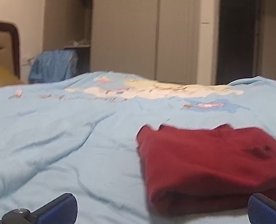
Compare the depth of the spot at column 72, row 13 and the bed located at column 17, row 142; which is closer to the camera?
Closer: the bed located at column 17, row 142
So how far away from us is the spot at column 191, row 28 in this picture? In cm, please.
About 299 centimeters from the camera.
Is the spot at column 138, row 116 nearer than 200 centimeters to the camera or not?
Yes.
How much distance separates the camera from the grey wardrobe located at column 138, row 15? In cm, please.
Its depth is about 308 centimeters.
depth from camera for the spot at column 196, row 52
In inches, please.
Roughly 119 inches.
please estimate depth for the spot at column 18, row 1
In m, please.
The camera is 2.47 meters from the spot at column 18, row 1.
